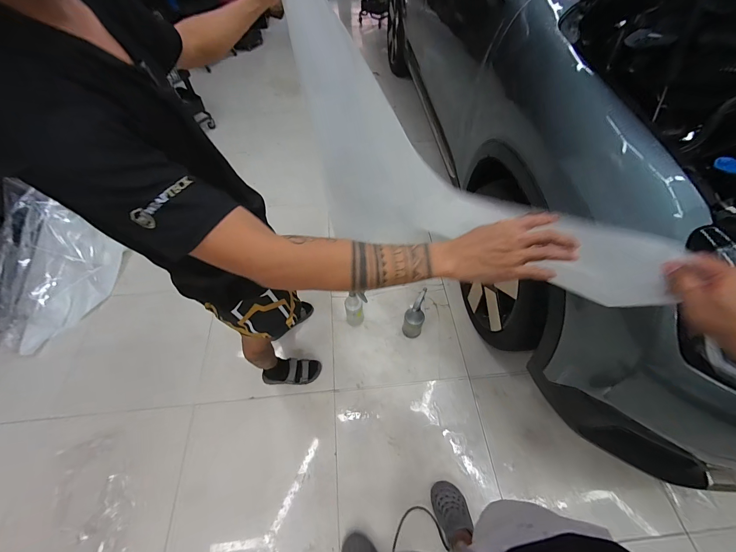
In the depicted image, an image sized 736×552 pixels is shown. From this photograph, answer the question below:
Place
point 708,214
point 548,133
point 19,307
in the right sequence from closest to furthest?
point 708,214 < point 548,133 < point 19,307

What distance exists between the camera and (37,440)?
4.271ft

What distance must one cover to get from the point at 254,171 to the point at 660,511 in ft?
8.537

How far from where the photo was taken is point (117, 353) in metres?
1.477

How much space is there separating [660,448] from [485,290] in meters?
0.690

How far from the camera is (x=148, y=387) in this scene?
4.751ft

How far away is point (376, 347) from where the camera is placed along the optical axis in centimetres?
147.7

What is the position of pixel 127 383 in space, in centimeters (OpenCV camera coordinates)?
(-111.5, 50.1, 145.3)

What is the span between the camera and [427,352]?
1.453 m

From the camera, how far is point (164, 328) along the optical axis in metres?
1.493

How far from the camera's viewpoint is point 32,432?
4.280ft

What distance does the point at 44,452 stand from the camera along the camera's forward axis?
129.5cm

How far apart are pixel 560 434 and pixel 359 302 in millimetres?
963

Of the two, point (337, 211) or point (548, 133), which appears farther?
point (337, 211)

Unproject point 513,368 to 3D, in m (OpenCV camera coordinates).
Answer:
(0.629, 0.400, 1.352)

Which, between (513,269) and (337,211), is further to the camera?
(337,211)

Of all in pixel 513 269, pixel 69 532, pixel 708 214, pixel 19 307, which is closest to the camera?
pixel 513 269

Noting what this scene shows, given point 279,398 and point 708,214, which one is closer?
point 708,214

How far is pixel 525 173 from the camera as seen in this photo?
2.984ft

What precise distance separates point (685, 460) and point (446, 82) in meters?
1.824

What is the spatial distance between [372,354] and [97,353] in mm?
1273

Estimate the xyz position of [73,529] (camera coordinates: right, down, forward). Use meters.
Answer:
(-1.170, 1.005, 1.242)

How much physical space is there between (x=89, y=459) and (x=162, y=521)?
44.0cm
